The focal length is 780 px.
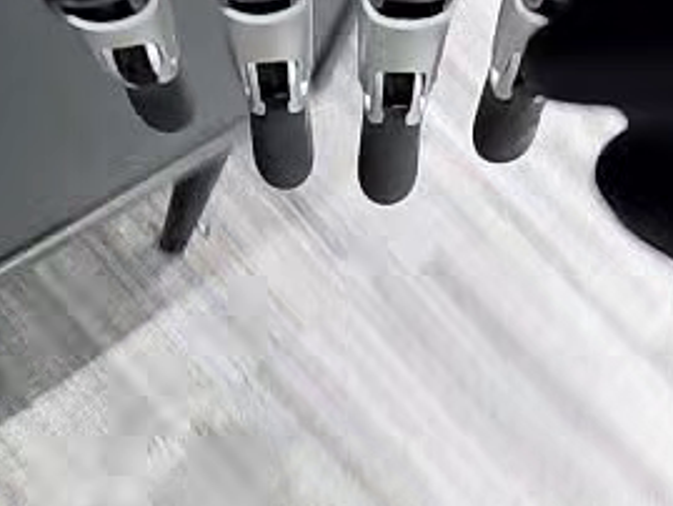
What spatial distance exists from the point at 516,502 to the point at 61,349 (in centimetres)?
41.8

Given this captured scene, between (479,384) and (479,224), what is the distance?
0.594 feet

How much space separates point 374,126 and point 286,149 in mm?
20

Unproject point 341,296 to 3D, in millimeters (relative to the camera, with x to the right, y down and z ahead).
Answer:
(5, 42, 744)

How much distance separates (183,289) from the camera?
70.4cm

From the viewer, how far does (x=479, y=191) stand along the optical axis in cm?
84.8

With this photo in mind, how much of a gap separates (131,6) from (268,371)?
580mm

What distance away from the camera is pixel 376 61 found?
151 mm

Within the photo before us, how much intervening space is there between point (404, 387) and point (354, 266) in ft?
0.422

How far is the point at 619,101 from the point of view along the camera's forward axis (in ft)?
0.206

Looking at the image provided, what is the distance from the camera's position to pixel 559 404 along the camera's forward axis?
2.466 ft

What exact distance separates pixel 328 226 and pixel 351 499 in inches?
10.48

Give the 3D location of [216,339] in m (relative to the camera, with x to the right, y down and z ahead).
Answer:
(-0.106, 0.077, 0.691)

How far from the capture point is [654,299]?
2.762 ft

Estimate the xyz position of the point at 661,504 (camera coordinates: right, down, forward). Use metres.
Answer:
(0.311, 0.241, 0.728)

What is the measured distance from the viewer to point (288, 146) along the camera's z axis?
17.2 centimetres

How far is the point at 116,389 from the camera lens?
64.7cm

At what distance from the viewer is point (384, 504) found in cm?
66.1
